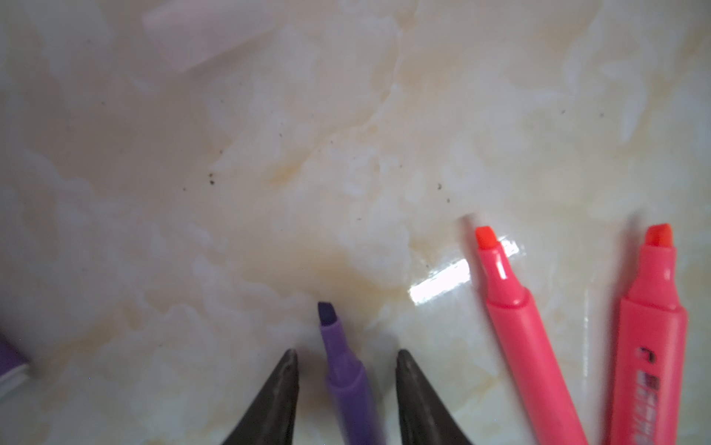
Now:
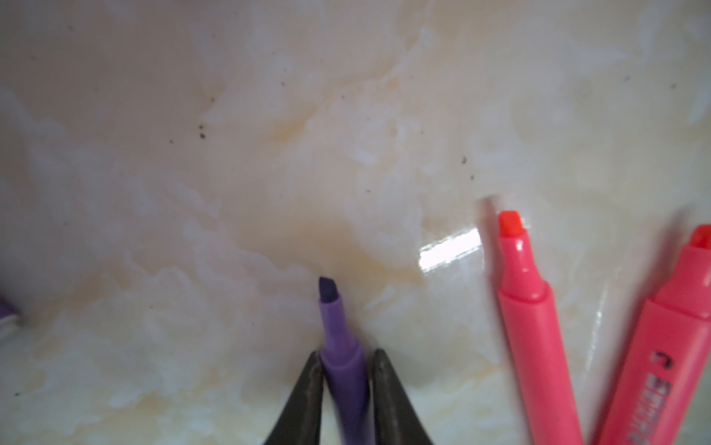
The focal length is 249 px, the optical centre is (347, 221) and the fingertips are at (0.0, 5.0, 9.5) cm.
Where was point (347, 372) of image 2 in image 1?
[351, 393]
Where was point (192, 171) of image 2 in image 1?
[202, 213]
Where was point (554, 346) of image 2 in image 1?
[543, 348]
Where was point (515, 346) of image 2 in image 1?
[509, 355]
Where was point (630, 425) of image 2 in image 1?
[632, 426]
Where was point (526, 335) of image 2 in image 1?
[516, 340]
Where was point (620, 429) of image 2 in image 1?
[624, 432]
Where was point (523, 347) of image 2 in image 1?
[516, 353]
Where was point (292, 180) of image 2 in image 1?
[291, 215]
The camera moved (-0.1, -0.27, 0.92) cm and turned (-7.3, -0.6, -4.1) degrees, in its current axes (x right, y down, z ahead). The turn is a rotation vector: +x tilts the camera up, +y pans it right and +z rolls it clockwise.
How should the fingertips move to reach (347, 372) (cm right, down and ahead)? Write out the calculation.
In image 1: (351, 393)
Lens distortion: small
With the camera's turn undone = (351, 393) rotated by (7.3, 0.6, 4.1) degrees = (343, 350)
Parallax in y = 350 - 372 = -22 px
Pixels from centre = 350 - 221 = 129 px
Depth = (focal length * move down - pixels from centre * move ahead) / parallax = (249 * (-0.27) - 129 * 0.92) / (-22) = (-67.23 - 118.68) / (-22) = -185.91 / (-22) = 8.5 cm
Right of the camera ~ 0.0 cm
Down from the camera ~ 4.8 cm
From the fingertips = (right, down, depth) - fingertips = (0.0, 4.8, 8.5) - (0.0, 5.0, 9.5) = (0.0, -0.2, -1.0) cm
If I closed now, would that point be between the fingertips? yes
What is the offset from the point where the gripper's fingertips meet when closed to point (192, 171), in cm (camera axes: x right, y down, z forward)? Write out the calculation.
In image 1: (202, 213)
Lens distortion: small
With the camera's turn undone = (202, 213) rotated by (7.3, 0.6, 4.1) degrees = (205, 171)
Parallax in x = 205 - 192 = 13 px
Pixels from centre = 205 - 347 = -142 px
Depth = (focal length * move right - pixels from centre * move ahead) / parallax = (249 * (-0.1) - (-142) * 0.92) / 13 = (-24.9 - (-130.64)) / 13 = 105.74 / 13 = 8.1 cm
Right of the camera = (x - centre x) * depth / focal length = (192 - 347) * 8.1 / 249 = -5.0 cm
Down from the camera = (y - centre y) * depth / focal length = (171 - 221) * 8.1 / 249 = -1.6 cm
From the fingertips = (right, down, depth) - fingertips = (-5.0, -1.6, 8.1) - (0.0, 5.0, 9.5) = (-5.0, -6.6, -1.4) cm
If I closed now, would that point be between the fingertips? no
